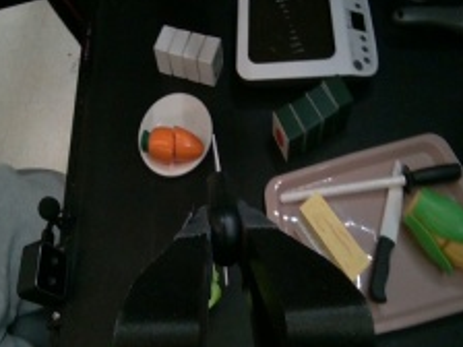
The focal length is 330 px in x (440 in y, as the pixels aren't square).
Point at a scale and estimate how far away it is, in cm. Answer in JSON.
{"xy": [315, 25], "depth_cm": 42.6}
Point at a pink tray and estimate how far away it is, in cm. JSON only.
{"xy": [416, 292], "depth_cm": 31.5}
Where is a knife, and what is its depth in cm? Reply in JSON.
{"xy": [391, 222], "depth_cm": 33.7}
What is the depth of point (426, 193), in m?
0.326
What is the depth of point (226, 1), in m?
0.501
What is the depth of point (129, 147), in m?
0.426
